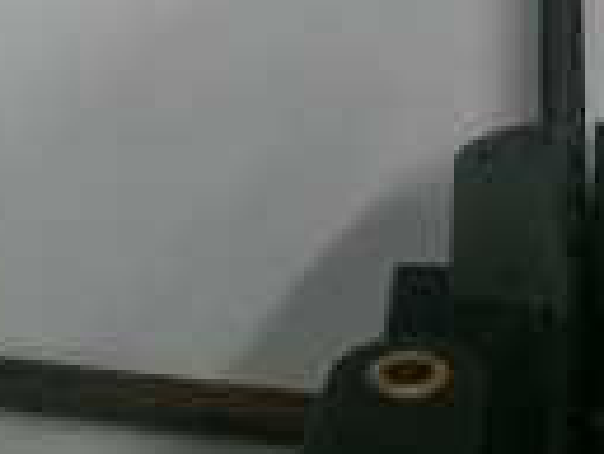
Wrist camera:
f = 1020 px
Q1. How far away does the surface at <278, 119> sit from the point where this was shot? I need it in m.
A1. It's about 0.122 m away.

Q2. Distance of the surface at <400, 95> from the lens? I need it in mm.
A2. About 121 mm from the camera.

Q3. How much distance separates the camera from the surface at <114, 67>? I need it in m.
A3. About 0.126 m from the camera.

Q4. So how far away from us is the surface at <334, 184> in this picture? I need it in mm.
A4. It's about 119 mm away.

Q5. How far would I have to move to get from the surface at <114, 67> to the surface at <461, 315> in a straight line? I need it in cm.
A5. About 6.5 cm apart.

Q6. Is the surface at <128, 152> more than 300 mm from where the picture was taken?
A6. no

